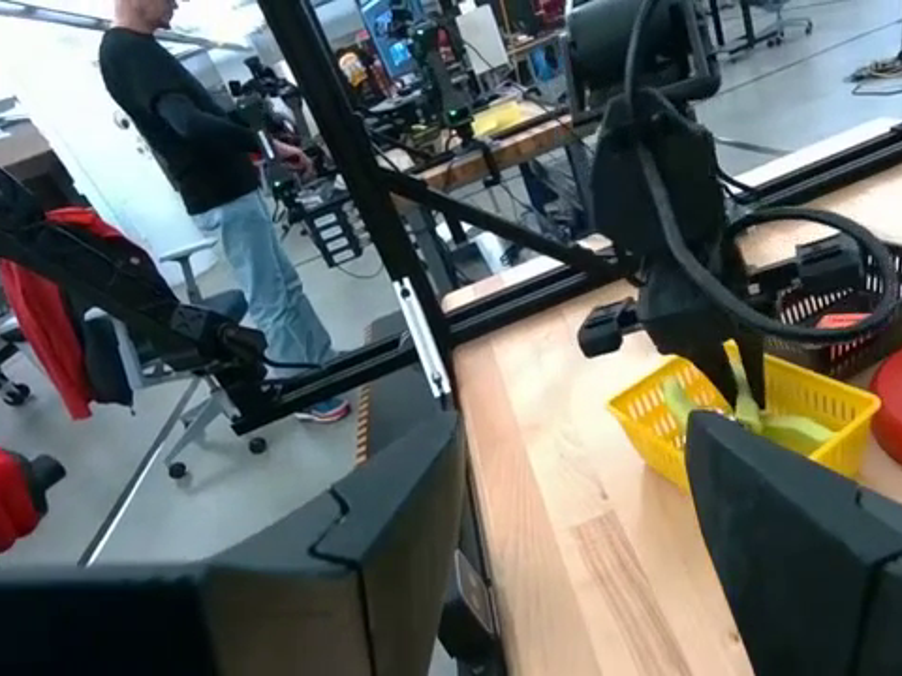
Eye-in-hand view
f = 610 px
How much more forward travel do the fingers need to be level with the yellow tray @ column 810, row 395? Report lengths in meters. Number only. 0.271
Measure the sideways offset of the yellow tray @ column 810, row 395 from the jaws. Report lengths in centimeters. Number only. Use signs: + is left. -18.0
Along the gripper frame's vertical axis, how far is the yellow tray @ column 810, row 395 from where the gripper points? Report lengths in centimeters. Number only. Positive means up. -12.5
